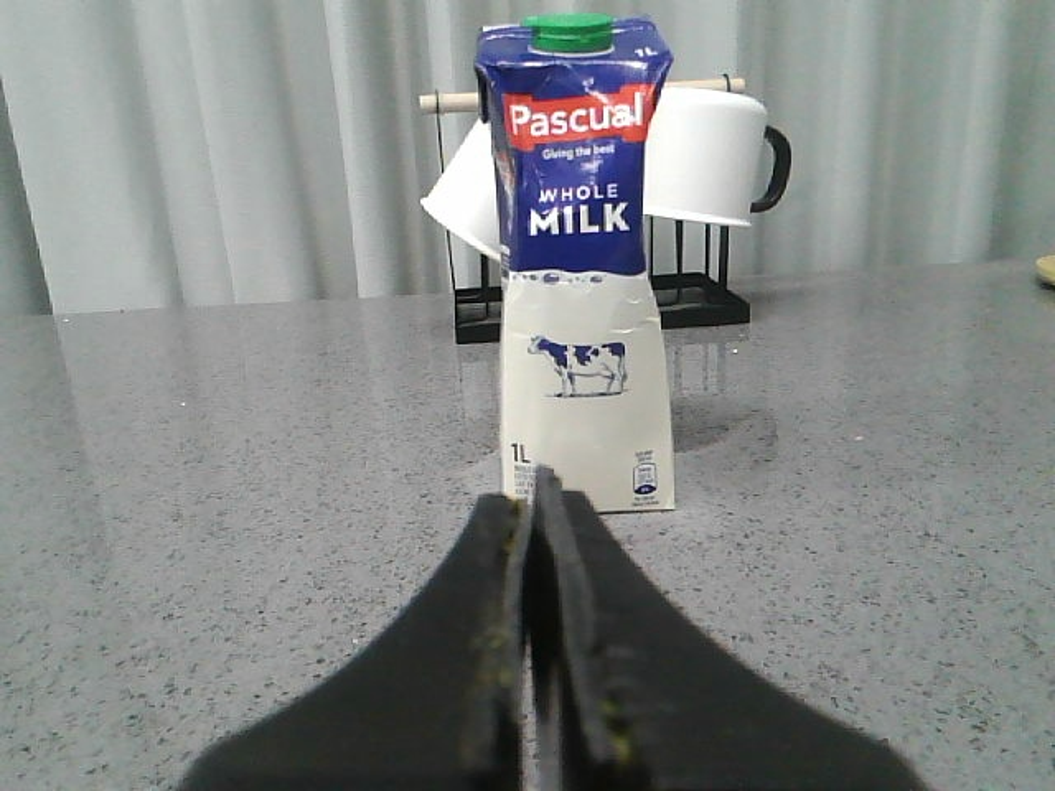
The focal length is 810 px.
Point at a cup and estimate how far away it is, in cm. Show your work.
Pixel: (704, 132)
Endpoints: (709, 223), (725, 92)
Span in the image = sqrt((725 - 709)**2 + (223 - 92)**2) = 132 px
Actual span ~ 8.7 cm
Distance from the camera = focal length * actual span / span in the image = 810 * 8.7 / 132 = 53.4 cm
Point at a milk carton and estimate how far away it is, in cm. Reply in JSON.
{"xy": [569, 81], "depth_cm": 29.1}
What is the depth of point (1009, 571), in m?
0.294
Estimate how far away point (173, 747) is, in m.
0.234
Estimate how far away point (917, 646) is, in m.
0.258
